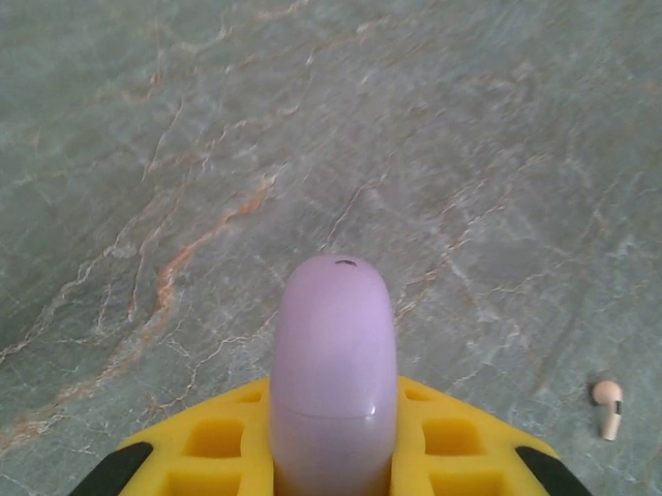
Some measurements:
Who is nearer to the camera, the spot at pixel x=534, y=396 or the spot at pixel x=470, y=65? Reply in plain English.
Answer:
The nearer one is the spot at pixel x=534, y=396.
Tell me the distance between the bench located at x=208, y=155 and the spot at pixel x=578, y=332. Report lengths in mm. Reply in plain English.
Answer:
It comes to 248mm.
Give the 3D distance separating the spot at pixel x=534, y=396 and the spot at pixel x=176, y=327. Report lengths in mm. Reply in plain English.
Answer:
That's roughly 199mm.
